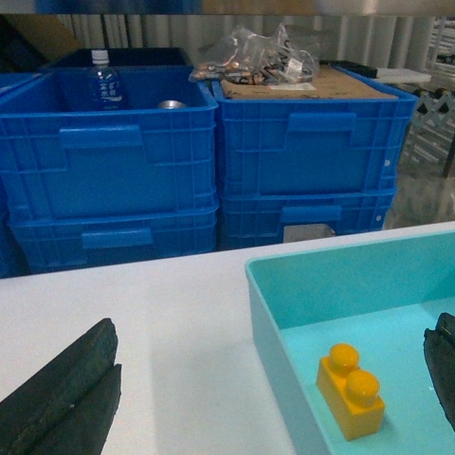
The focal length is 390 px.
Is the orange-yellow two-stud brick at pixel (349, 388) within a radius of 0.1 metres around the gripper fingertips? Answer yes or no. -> no
